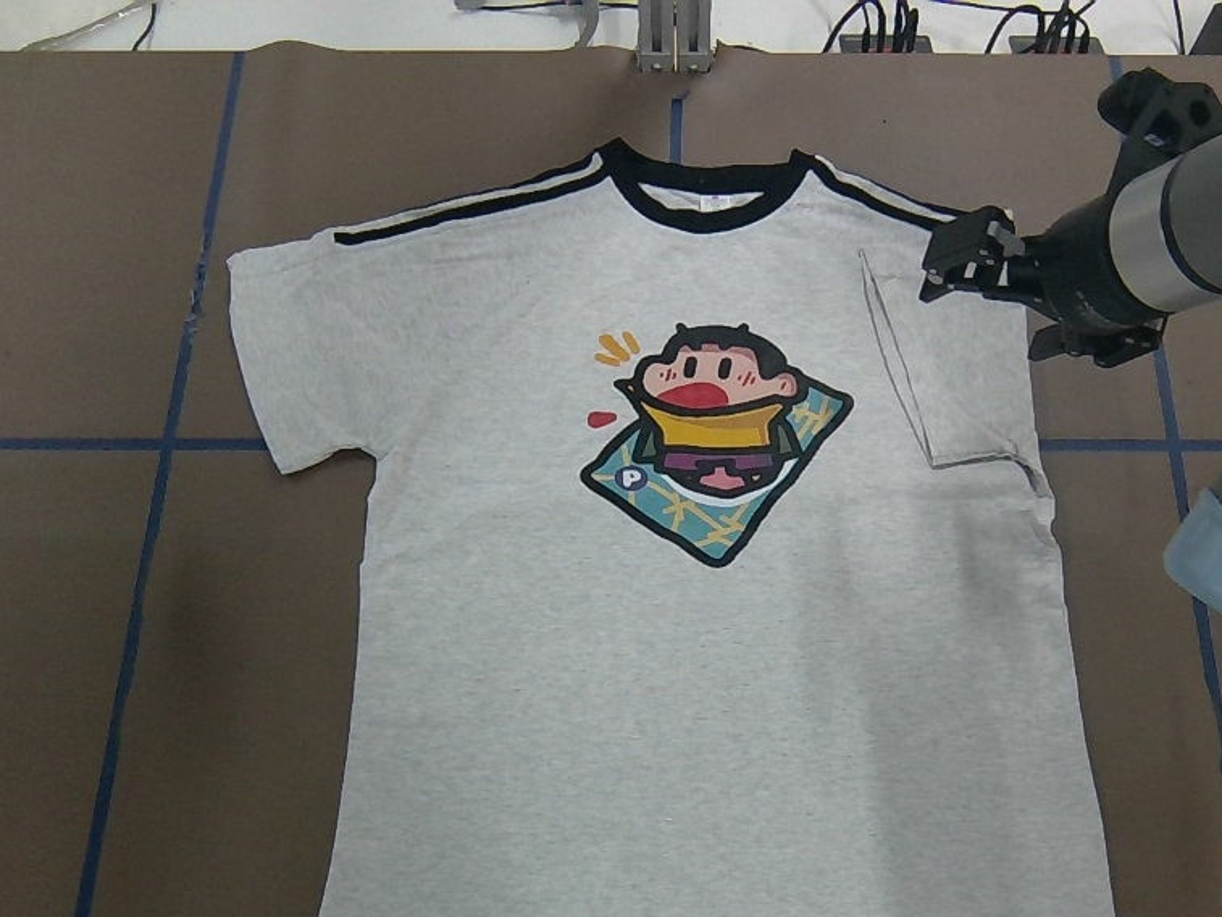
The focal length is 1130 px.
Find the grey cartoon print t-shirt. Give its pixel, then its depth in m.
(701, 649), 0.833 m
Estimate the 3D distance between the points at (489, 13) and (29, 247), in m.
0.528
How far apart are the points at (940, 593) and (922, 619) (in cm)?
2.5
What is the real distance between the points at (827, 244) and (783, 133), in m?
0.126
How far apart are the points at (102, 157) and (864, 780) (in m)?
0.842
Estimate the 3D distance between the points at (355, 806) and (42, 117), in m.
0.708
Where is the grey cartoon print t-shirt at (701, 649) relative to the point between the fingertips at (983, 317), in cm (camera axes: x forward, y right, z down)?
5.8, -19.4, 23.2
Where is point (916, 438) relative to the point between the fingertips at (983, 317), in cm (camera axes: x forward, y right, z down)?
12.5, -2.3, 6.7
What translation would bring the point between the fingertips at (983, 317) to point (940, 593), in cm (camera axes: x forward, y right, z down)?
8.0, -1.3, 19.0
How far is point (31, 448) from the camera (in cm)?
89.4
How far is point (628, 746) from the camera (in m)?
0.811
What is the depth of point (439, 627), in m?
0.841
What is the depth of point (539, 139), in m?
1.008
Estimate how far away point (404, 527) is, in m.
0.866
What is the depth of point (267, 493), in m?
0.884
